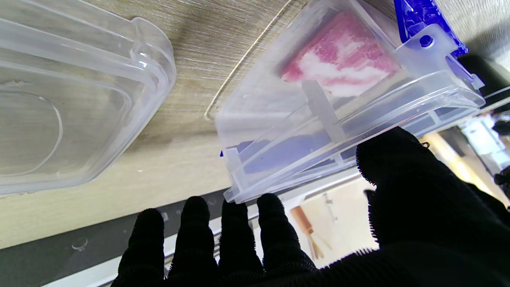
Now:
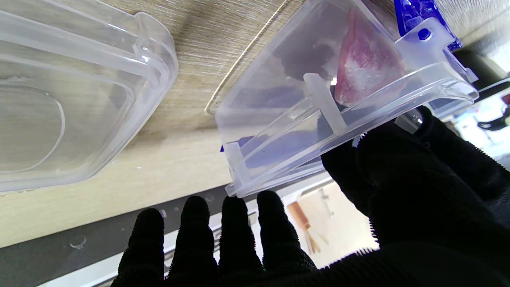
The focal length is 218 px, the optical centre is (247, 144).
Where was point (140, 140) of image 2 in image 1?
[140, 143]
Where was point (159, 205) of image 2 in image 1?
[161, 208]
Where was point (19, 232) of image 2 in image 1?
[21, 233]
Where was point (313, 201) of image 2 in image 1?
[316, 205]
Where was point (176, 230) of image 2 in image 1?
[176, 233]
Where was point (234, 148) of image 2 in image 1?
[232, 153]
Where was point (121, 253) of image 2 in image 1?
[121, 254]
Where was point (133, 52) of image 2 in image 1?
[130, 58]
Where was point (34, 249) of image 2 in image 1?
[36, 250]
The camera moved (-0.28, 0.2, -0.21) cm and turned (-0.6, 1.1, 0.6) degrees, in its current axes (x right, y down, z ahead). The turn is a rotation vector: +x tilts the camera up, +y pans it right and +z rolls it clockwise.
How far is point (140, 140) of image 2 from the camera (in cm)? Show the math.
Same point in image 1: (140, 143)
Lens distortion: small
Without the rotation = (140, 143) rotated by (0.6, -1.1, -0.6) degrees = (135, 142)
Parallax in x = 135 - 140 = -5 px, too small to triangulate
Estimated depth ≈ 17.0 cm
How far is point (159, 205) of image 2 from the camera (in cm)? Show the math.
Same point in image 1: (161, 208)
Lens distortion: small
Without the rotation = (161, 208) rotated by (0.6, -1.1, -0.6) degrees = (157, 207)
Parallax in x = 157 - 159 = -2 px, too small to triangulate
Estimated depth ≈ 45.6 cm
